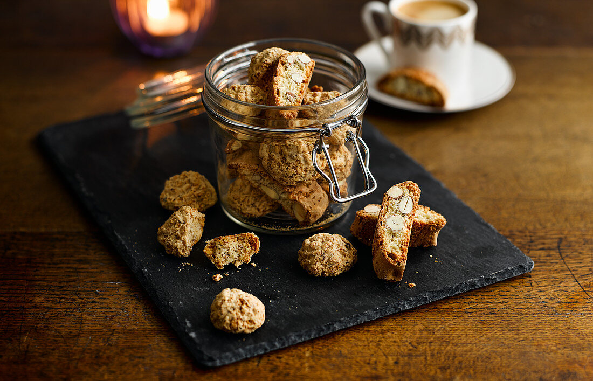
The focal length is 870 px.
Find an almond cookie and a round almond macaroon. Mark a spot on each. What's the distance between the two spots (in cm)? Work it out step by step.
Almond cookie: at (286, 195), depth ≈ 51.8 cm
Round almond macaroon: at (326, 255), depth ≈ 50.4 cm
Gap across the image ≈ 4.2 cm
Depth gap = 51.8 - 50.4 = 1.4 cm
Total distance = √(gap across the image² + depth gap²) = √(4.2² + 1.4²) = 4.4 cm
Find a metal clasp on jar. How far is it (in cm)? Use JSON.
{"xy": [359, 157], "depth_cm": 50.9}
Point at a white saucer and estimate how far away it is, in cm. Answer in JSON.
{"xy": [481, 80], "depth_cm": 71.5}
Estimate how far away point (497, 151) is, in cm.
64.3
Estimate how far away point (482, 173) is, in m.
0.616
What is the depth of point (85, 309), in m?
0.493
